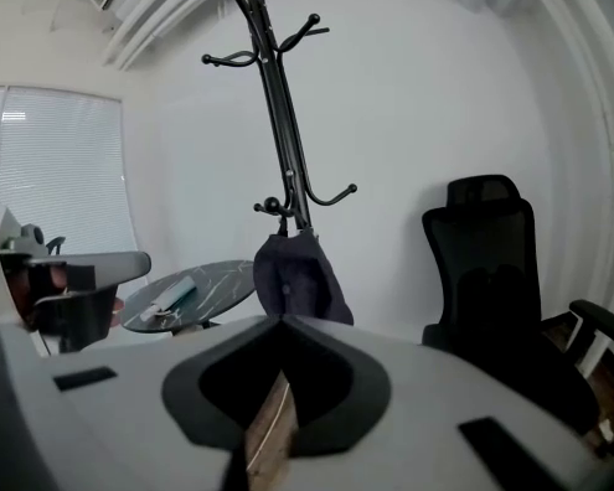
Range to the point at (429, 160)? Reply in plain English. The camera is separated from the point at (429, 160) by 0.770 meters.
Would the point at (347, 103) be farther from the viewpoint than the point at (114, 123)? no
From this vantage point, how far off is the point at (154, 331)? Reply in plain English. The point at (154, 331) appears at a camera distance of 0.498 meters.
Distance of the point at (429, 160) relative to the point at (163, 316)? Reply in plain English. The 3D distance between the point at (163, 316) and the point at (429, 160) comes to 1.328 meters.
